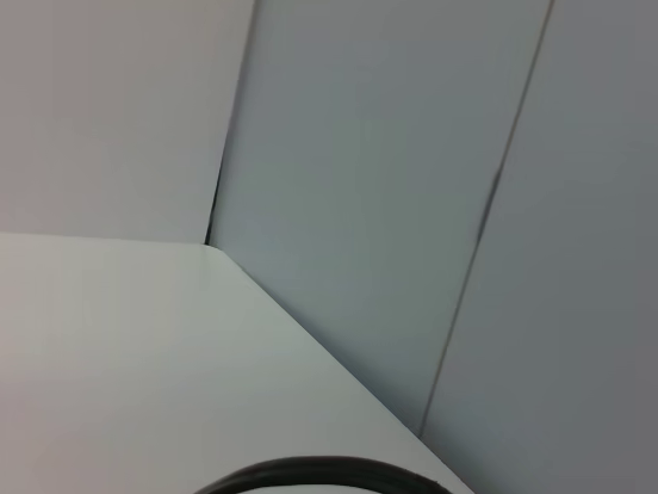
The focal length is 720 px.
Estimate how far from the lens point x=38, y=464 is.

~16.4 in

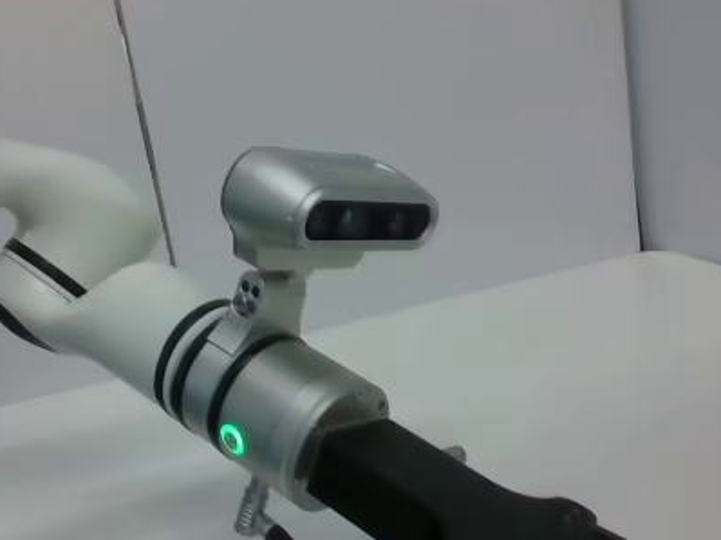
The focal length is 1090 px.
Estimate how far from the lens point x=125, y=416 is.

~29.9 in

